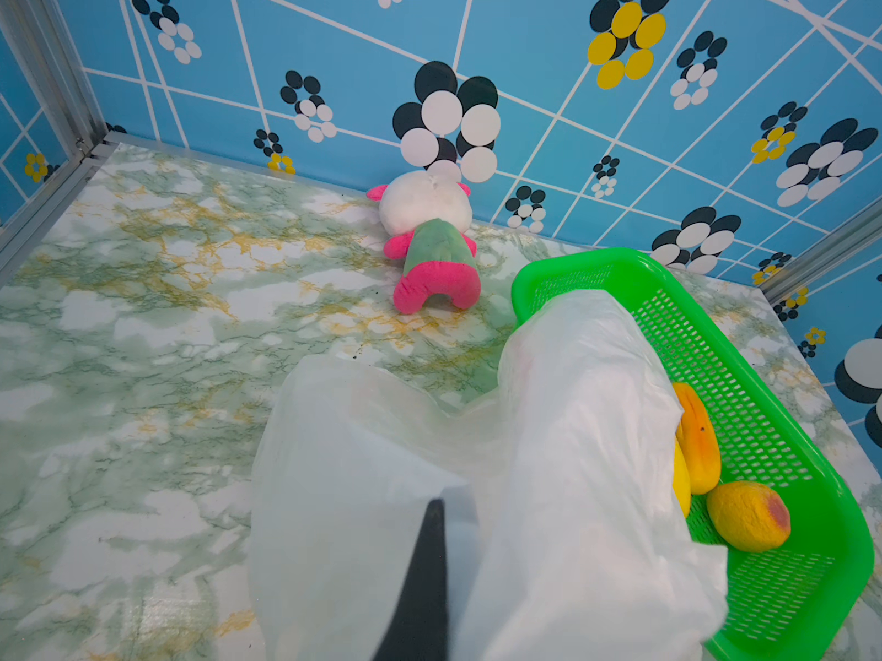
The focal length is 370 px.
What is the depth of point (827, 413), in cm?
58.6
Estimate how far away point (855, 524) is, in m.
0.36
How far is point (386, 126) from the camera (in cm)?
50.8
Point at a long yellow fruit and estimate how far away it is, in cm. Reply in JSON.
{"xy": [695, 434], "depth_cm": 41.8}
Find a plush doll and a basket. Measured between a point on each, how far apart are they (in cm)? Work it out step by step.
Plush doll: at (423, 205), depth ~ 45.7 cm
Basket: at (798, 586), depth ~ 32.3 cm
Gap in the image plane ~ 48.1 cm
Depth gap = 45.7 - 32.3 = 13.4 cm
Distance = sqrt(gap in the image plane**2 + depth gap**2) = sqrt(48.1**2 + 13.4**2) = 49.9 cm
